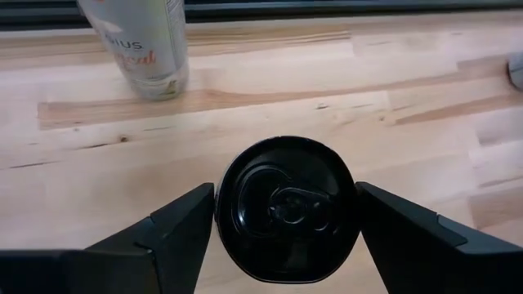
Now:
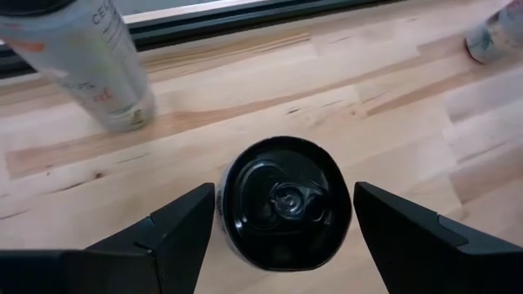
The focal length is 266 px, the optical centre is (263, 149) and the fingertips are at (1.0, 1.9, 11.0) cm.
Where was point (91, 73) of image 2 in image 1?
[143, 33]
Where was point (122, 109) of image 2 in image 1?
[160, 76]
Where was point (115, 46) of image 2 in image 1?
[171, 10]
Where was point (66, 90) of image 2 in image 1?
[112, 48]
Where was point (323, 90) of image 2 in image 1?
[355, 91]
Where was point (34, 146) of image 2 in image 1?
[67, 101]
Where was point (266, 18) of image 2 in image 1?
[308, 9]
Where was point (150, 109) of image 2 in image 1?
[184, 82]
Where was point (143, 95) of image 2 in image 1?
[181, 66]
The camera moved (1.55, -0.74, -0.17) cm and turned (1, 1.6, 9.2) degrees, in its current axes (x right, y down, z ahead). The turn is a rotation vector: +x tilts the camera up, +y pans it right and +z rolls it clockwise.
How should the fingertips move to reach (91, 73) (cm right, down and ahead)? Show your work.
Match in image 1: (143, 33)
Lens distortion: small
Corrected for the turn = (143, 33) rotated by (-1, -1.6, -9.2) degrees = (118, 58)
Parallax in x = 118 − 91 = 27 px
Pixels from centre = 118 − 263 = -145 px
Depth = (focal length × move right − pixels from centre × move ahead) / parallax = (266 × 1.55 − (-145) × (-0.17)) / 27 = (412.3 − 24.65) / 27 = 387.65 / 27 = 14.4 cm
Right of the camera = (x − centre x) × depth / focal length = (91 − 263) × 14.4 / 266 = -9.3 cm
Down from the camera = (y − centre y) × depth / focal length = (73 − 149) × 14.4 / 266 = -4.1 cm
From the fingertips = (right, down, depth) − fingertips = (-9.3, -4.1, 14.4) − (1.0, 1.9, 11.0) = (-10.3, -6.0, 3.4) cm
Would closing now pinch that exact spot? no
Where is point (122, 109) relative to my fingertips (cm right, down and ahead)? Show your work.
Match in image 1: (160, 76)
Lens distortion: small
Corrected for the turn = (160, 76) rotated by (-1, -1.6, -9.2) degrees = (142, 98)
Parallax in x = 142 − 122 = 20 px
Pixels from centre = 142 − 263 = -121 px
Depth = (focal length × move right − pixels from centre × move ahead) / parallax = (266 × 1.55 − (-121) × (-0.17)) / 20 = (412.3 − 20.57) / 20 = 391.73 / 20 = 19.6 cm
Right of the camera = (x − centre x) × depth / focal length = (122 − 263) × 19.6 / 266 = -10.4 cm
Down from the camera = (y − centre y) × depth / focal length = (109 − 149) × 19.6 / 266 = -2.9 cm
From the fingertips = (right, down, depth) − fingertips = (-10.4, -2.9, 19.6) − (1.0, 1.9, 11.0) = (-11.4, -4.8, 8.6) cm
Would closing now pinch that exact spot? no
